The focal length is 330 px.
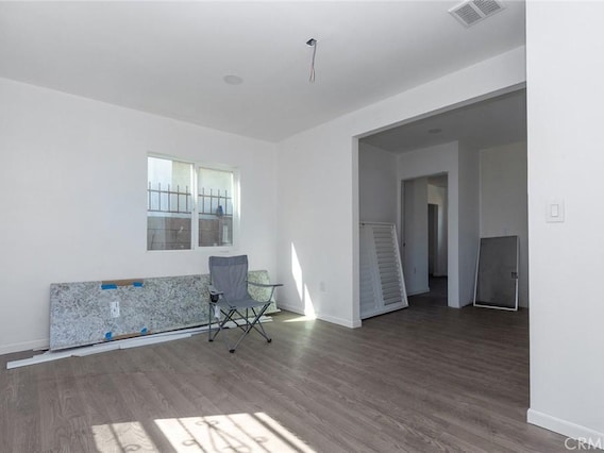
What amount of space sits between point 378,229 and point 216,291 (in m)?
2.97

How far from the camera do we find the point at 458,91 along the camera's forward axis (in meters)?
3.05

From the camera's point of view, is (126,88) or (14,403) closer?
(14,403)

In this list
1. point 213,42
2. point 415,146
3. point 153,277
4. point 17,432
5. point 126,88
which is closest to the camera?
point 17,432

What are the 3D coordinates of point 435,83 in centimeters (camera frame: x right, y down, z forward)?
(134, -144, 324)

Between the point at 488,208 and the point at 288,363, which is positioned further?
the point at 488,208

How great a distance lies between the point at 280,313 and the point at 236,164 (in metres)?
2.34

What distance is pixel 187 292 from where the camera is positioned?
4283mm

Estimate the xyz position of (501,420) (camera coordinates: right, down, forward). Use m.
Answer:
(1.22, 1.19, 1.96)

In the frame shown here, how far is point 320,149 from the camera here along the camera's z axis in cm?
463

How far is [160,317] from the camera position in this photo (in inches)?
157

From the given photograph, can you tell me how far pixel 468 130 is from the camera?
15.5 feet

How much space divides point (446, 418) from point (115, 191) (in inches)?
157

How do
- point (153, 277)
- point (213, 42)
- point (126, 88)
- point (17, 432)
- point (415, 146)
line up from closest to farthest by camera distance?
1. point (17, 432)
2. point (213, 42)
3. point (126, 88)
4. point (153, 277)
5. point (415, 146)

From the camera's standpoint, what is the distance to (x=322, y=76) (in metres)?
3.18

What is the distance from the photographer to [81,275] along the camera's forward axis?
370 centimetres

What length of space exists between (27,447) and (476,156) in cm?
653

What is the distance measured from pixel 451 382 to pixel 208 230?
3.55 metres

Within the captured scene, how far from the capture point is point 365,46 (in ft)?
8.76

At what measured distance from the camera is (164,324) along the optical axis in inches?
158

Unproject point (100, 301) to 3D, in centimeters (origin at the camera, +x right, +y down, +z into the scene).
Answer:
(-221, 82, 367)

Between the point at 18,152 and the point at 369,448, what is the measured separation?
411 centimetres

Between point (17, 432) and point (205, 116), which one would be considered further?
point (205, 116)
